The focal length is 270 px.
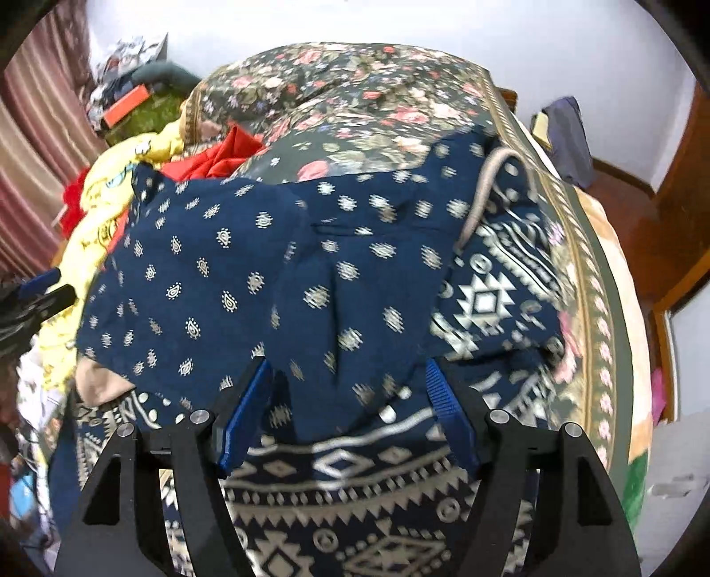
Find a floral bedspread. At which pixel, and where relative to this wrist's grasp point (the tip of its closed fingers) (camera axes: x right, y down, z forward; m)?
[355,89], offset (0.014, -0.403, 0.263)

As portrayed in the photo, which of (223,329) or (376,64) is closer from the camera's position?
(223,329)

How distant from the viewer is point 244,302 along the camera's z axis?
139 millimetres

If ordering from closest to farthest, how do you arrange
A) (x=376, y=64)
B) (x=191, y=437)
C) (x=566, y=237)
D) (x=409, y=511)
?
(x=191, y=437)
(x=409, y=511)
(x=566, y=237)
(x=376, y=64)

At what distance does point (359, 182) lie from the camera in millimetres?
179

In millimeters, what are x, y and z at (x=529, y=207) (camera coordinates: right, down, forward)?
(134, -63, 160)

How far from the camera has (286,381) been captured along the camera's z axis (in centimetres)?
12.3

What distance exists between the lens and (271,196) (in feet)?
0.496

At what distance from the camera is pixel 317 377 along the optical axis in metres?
0.121

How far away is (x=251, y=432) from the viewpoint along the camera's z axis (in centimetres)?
8.1

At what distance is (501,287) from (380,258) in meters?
0.074

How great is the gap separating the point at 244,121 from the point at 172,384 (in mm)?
562

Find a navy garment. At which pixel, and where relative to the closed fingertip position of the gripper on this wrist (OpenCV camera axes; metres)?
[249, 284], offset (-0.053, -0.041, 0.010)

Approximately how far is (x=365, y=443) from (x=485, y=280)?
0.114 meters

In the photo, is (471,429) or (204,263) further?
(204,263)

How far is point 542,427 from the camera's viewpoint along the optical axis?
0.104m

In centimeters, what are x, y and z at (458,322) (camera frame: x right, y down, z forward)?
(6.2, 1.6, 14.3)

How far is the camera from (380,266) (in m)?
0.145

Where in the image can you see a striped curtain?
[26, 132]

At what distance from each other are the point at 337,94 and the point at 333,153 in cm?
28.2
